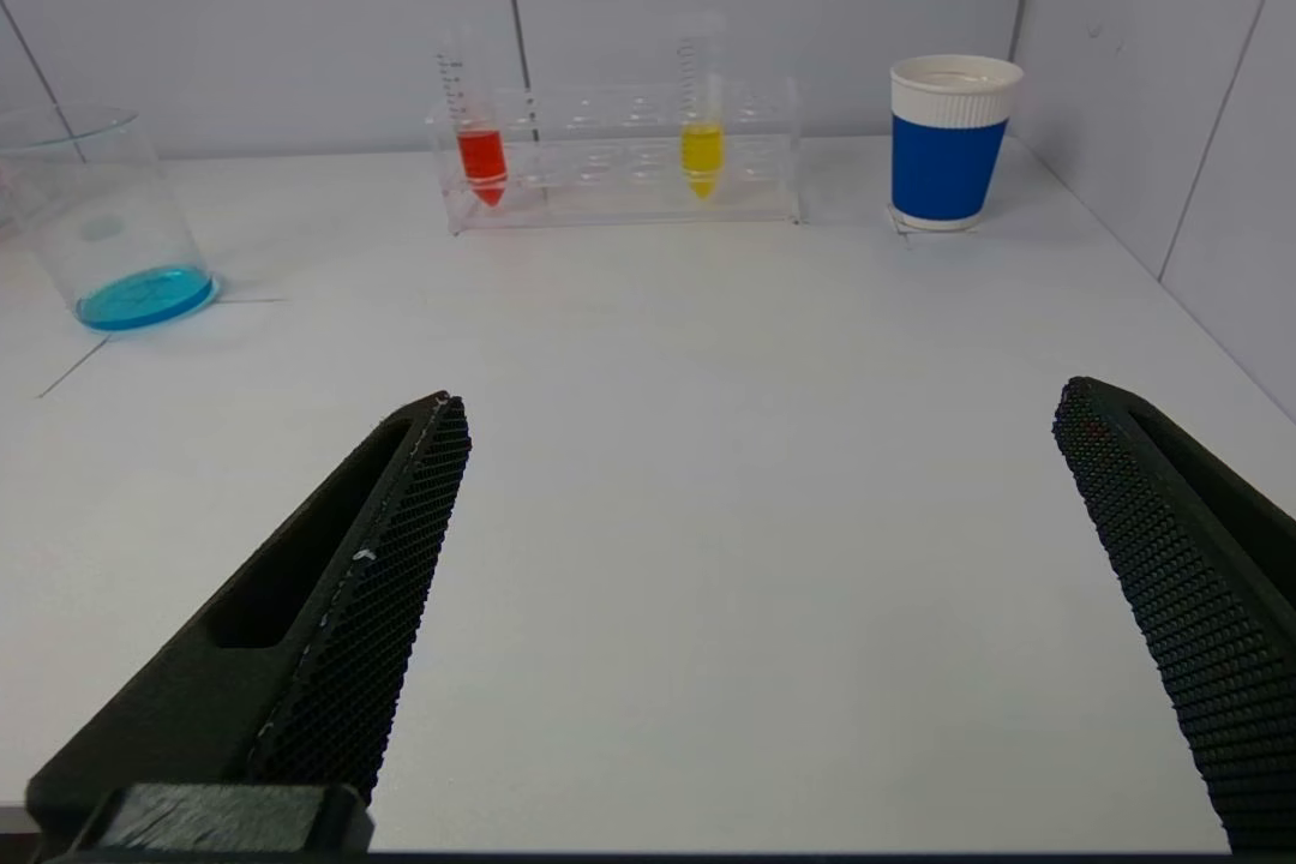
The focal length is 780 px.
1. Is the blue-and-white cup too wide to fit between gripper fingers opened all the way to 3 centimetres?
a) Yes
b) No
a) Yes
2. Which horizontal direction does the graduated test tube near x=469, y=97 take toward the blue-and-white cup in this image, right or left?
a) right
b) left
a) right
